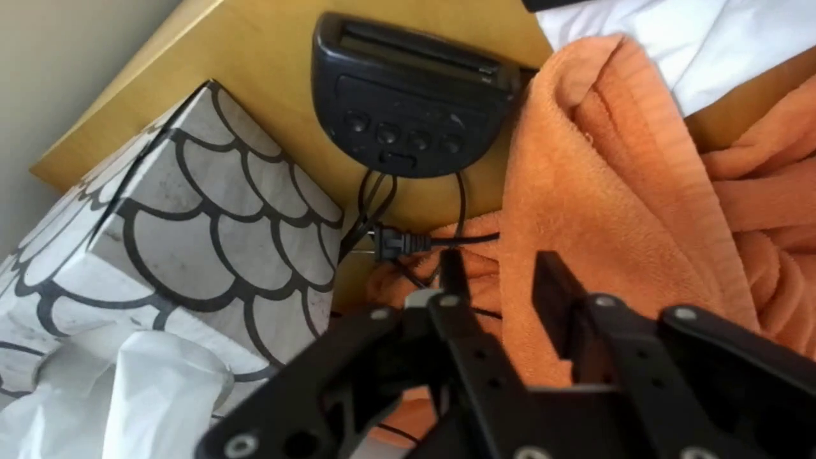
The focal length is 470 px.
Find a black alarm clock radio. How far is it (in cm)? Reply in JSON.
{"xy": [414, 96], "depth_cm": 20.8}
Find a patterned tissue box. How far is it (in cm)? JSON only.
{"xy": [235, 224], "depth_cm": 21.4}
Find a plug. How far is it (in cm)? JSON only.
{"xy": [401, 243], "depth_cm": 29.8}
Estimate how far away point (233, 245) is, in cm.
20.7
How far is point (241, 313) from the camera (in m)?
0.194
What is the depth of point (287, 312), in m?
0.217
